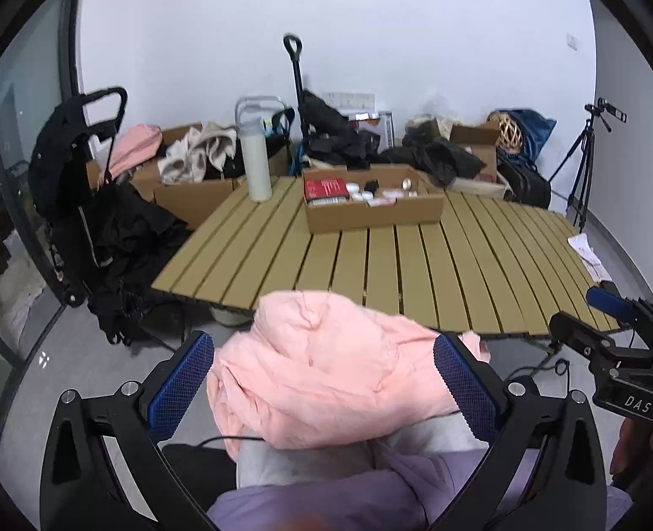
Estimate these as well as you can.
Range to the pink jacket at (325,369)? Maybe 26.1 cm.
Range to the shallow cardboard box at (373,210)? Maybe 53.2 cm.
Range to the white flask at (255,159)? Maybe 59.9 cm.
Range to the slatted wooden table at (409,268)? Maybe 46.3 cm.
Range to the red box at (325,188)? Maybe 63.6 cm.
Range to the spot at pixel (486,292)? Maybe 40.9 cm.
